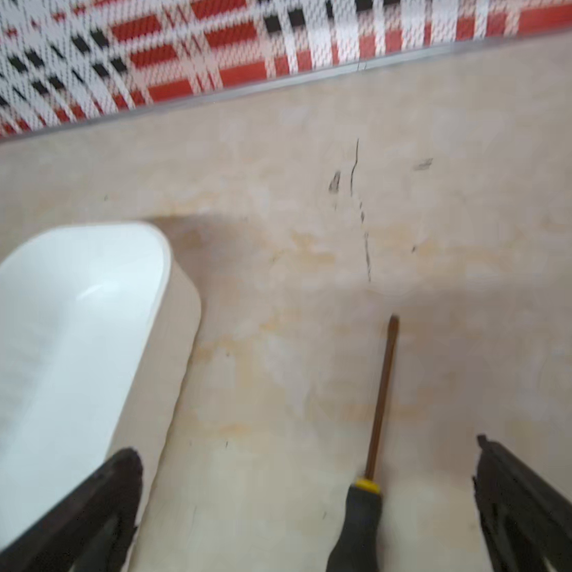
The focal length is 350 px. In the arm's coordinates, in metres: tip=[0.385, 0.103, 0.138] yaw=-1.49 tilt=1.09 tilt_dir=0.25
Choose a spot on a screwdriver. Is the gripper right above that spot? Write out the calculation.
Screwdriver: pixel (351, 566)
Where the gripper would land: (366, 500)
Error right in the image ≈ -0.009 m
Error up in the image ≈ -0.025 m
Image right, in the arm's axes = (cos(yaw), sin(yaw)) = (cos(-1.49), sin(-1.49)) = (0.081, -0.997)
Image up, in the arm's axes = (-sin(yaw), cos(yaw)) = (0.997, 0.081)
Move = error right · image right + error up · image up = -0.009 · (0.081, -0.997) + (-0.025) · (0.997, 0.081) = (-0.026, 0.007) m
Target = tip + move = (0.385, 0.103) + (-0.026, 0.007) = (0.359, 0.110) m
Distance to move = √((-0.026)² + 0.007²) = 0.027 m
Lined up (within 0.02 m)? 0.027 ≥ 0.02, so no
